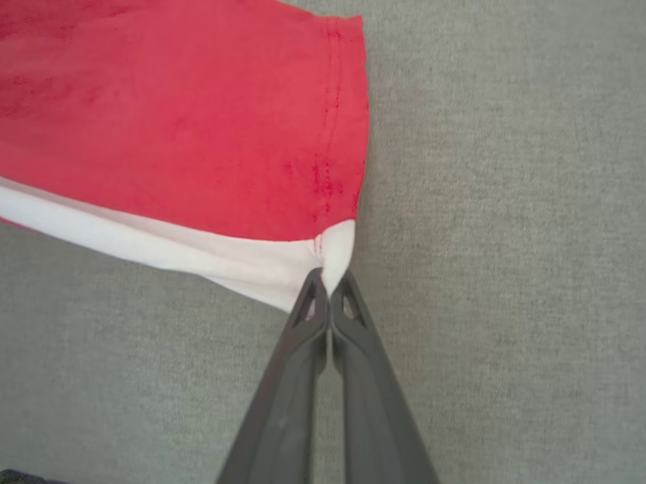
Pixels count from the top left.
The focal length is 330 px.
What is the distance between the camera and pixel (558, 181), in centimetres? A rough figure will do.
14cm
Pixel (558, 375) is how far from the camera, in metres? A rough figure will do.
0.12m
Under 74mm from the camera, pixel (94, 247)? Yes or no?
no
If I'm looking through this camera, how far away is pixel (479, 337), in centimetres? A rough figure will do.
13cm
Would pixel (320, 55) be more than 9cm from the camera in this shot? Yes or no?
yes
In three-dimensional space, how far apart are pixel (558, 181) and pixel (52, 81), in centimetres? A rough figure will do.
26cm
